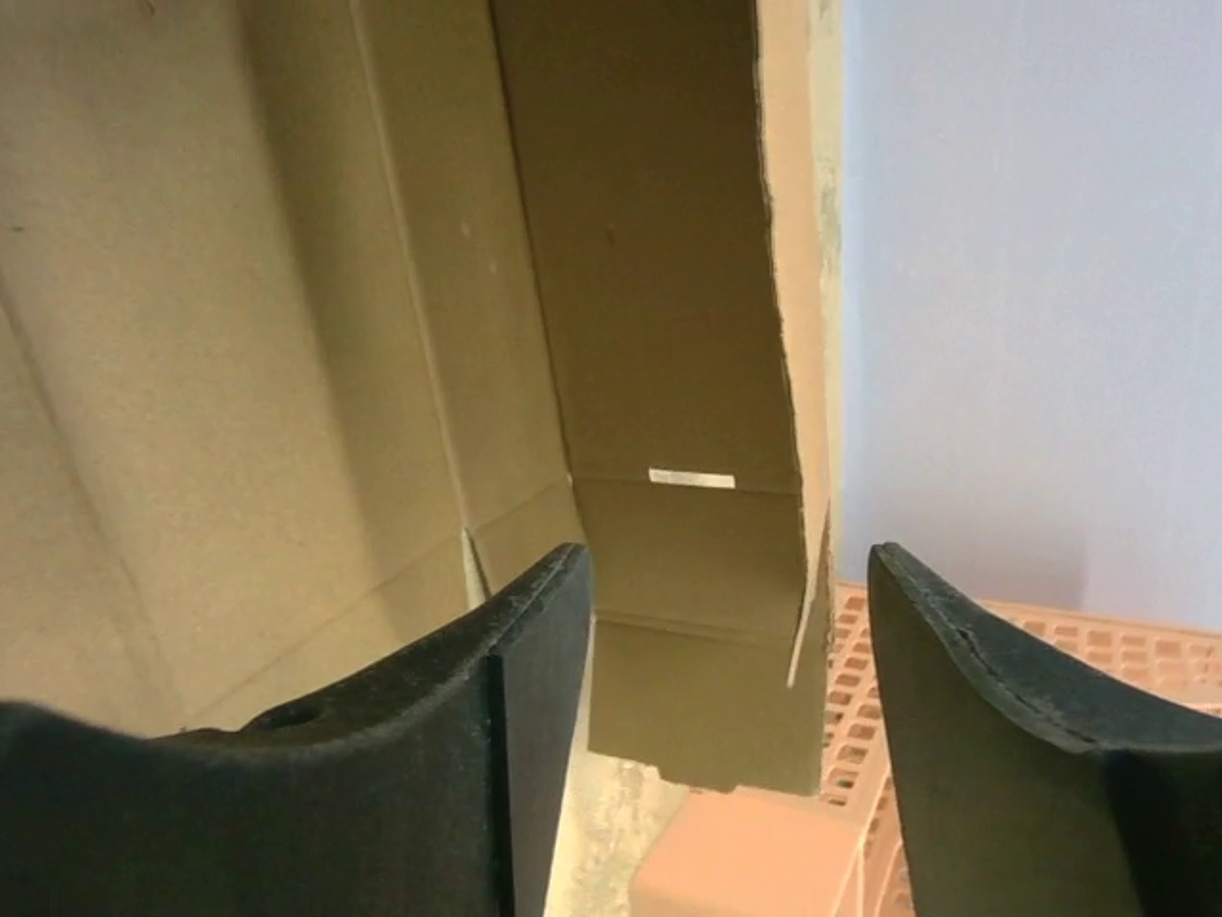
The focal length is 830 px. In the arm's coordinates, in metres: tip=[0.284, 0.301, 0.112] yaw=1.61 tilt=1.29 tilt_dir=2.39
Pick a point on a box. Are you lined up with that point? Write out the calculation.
Box: at (256, 438)
Going straight down, the gripper lands at: (303, 512)
Offset right in the image ≈ -0.010 m
Offset up in the image ≈ 0.018 m
Image right, in the arm's axes = (cos(yaw), sin(yaw)) = (cos(1.61), sin(1.61)) = (-0.039, 0.999)
Image up, in the arm's axes = (-sin(yaw), cos(yaw)) = (-0.999, -0.039)
Move = offset right · image right + offset up · image up = -0.010 · (-0.039, 0.999) + 0.018 · (-0.999, -0.039) = (-0.018, -0.011) m
New position = tip + move = (0.284, 0.301) + (-0.018, -0.011) = (0.266, 0.290) m
Length of the move = √((-0.018)² + (-0.011)²) = 0.021 m
Lined up (within 0.02 m)? 0.021 ≥ 0.02, so no
